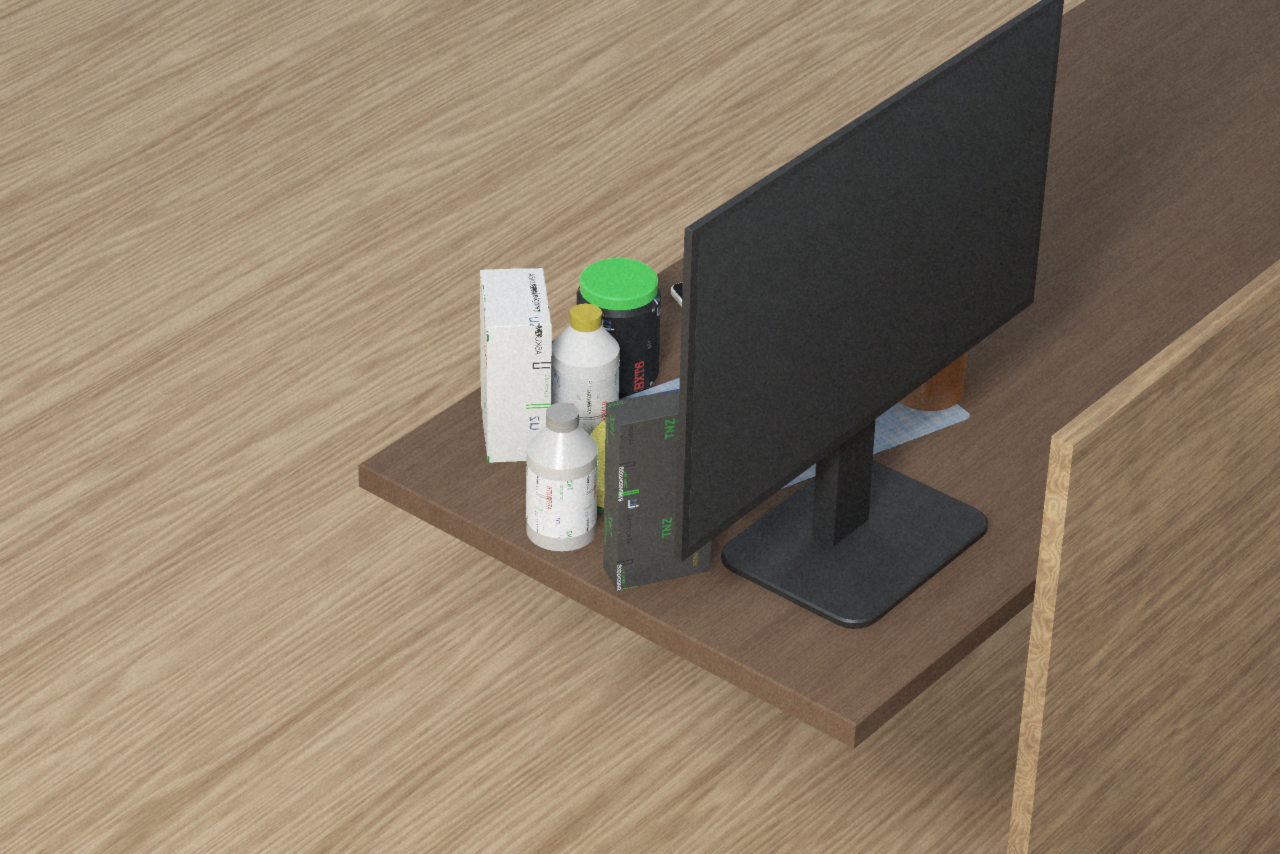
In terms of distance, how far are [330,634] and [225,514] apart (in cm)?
28.7

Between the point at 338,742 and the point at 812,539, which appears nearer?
the point at 812,539

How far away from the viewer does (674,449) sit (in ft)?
10.11

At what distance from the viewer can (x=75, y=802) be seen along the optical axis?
3.99 metres

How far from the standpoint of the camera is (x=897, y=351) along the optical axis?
312.6cm

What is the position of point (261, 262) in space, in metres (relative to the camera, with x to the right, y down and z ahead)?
(-0.540, -0.235, 4.949)

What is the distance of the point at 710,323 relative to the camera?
112.10 inches

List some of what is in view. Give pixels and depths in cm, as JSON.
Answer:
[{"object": "monitor", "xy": [859, 324], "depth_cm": 305.0}, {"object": "jar", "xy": [627, 316], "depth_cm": 334.8}]

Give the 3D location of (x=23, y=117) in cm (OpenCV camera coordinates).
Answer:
(-93.7, -47.0, 527.1)

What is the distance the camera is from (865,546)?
125.82 inches

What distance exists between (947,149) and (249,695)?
144.3 cm

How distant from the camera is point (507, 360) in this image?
3.24 metres

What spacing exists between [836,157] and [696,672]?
55.45 inches

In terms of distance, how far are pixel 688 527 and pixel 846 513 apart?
0.28m

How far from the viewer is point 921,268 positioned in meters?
3.10

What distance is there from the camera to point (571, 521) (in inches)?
125.21

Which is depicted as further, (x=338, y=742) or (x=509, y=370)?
(x=338, y=742)

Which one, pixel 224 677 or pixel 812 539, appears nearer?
pixel 812 539
